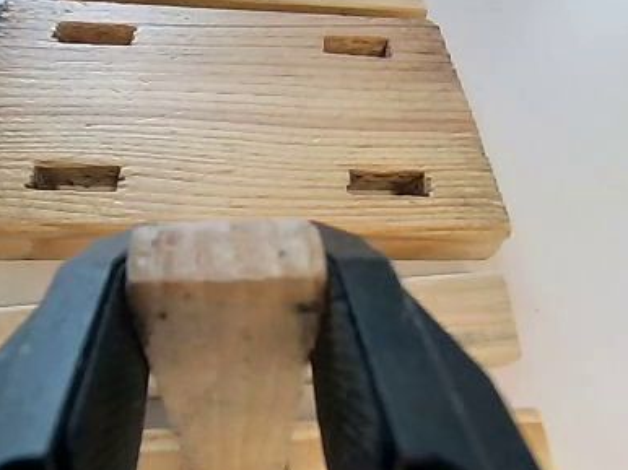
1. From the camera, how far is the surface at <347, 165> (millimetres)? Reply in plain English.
The surface at <347, 165> appears at a camera distance of 213mm.
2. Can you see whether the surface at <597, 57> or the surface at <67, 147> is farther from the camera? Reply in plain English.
In terms of distance to the camera, between the surface at <597, 57> and the surface at <67, 147> the larger belongs to the surface at <597, 57>.
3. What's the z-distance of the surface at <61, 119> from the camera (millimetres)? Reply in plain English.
The z-distance from the camera to the surface at <61, 119> is 189mm.
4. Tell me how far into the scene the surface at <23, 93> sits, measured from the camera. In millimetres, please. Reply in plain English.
The camera depth at the surface at <23, 93> is 192mm.
